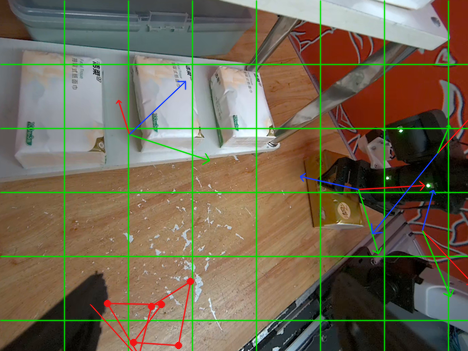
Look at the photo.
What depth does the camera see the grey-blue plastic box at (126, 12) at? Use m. 0.367
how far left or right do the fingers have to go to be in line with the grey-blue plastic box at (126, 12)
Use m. left by 0.143
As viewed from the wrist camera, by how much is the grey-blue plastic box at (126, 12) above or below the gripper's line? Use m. up by 0.115
